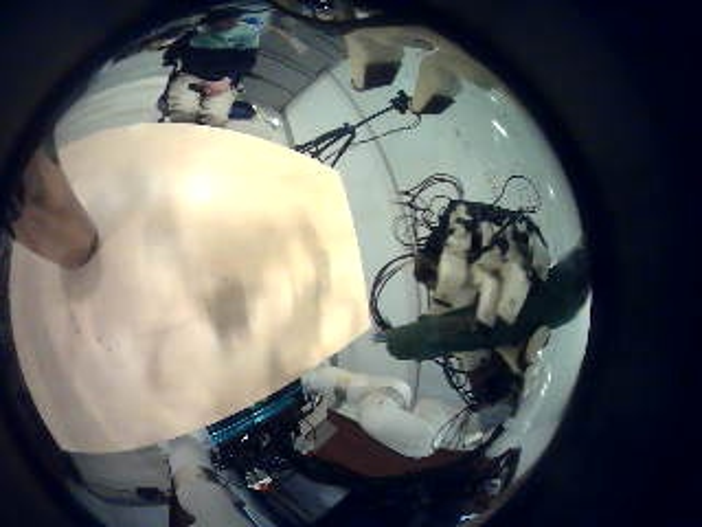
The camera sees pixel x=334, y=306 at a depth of 58 centimetres.
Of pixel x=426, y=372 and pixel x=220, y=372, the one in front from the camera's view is pixel x=220, y=372.
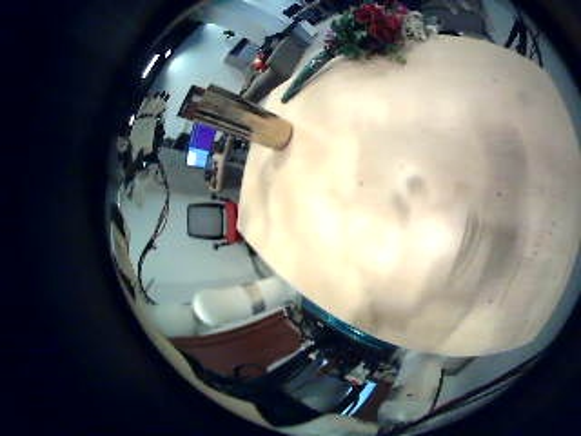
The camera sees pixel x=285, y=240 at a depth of 35 centimetres.
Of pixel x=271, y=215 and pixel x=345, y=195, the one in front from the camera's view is pixel x=345, y=195.
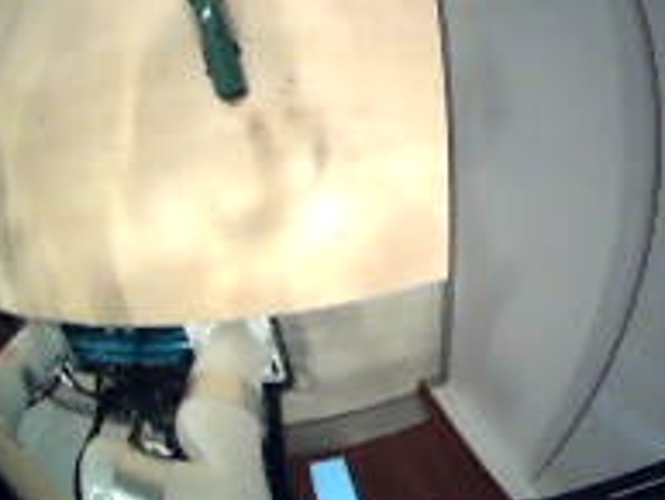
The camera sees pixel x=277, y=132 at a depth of 29 centimetres.
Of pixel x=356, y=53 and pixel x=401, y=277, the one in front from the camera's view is pixel x=356, y=53.
